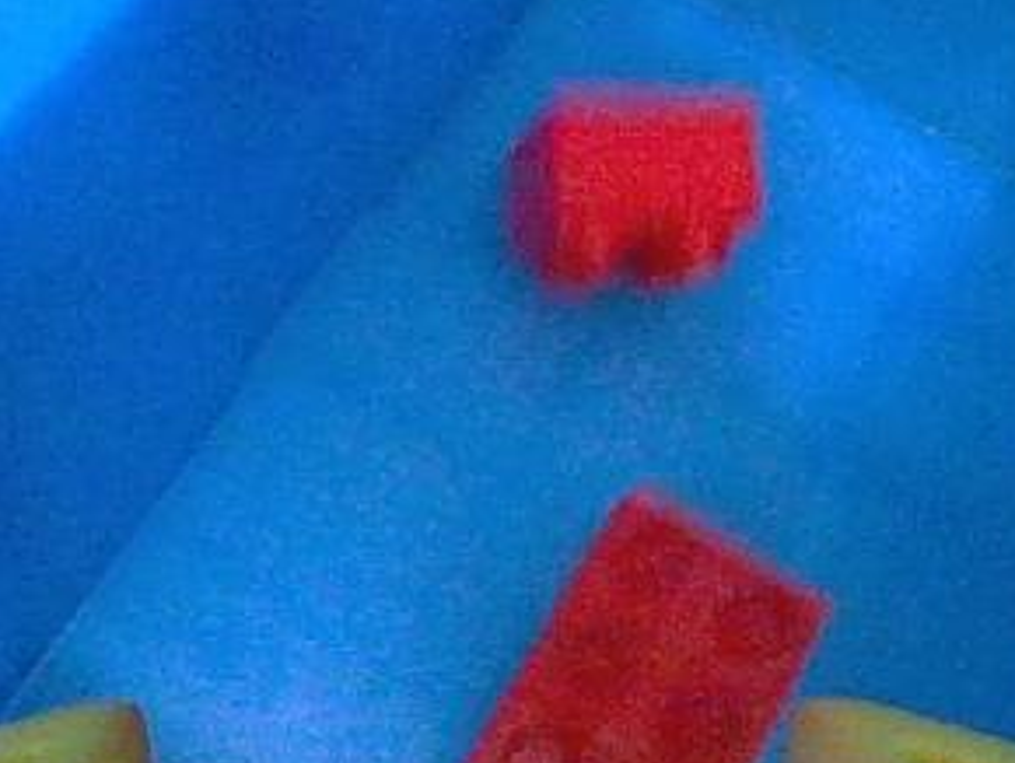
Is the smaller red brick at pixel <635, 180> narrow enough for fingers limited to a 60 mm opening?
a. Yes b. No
a.
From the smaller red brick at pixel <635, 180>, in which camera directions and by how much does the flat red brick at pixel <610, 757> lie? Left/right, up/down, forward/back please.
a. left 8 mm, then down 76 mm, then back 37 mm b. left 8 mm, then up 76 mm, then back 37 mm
a.
